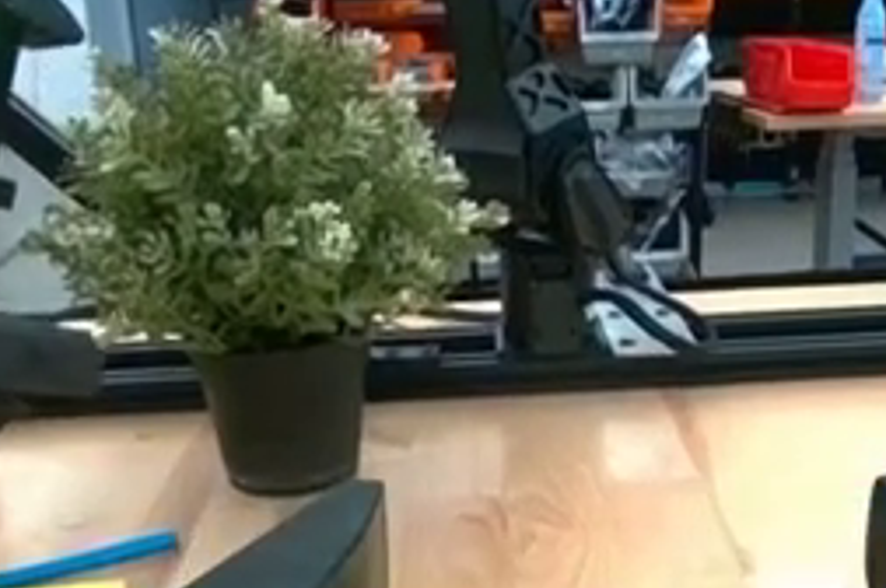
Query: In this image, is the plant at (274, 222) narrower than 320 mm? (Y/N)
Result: Y
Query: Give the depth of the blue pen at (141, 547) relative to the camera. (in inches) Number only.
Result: 19.2
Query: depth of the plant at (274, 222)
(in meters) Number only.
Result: 0.454
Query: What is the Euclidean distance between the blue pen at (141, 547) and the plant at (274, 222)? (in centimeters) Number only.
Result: 15.6
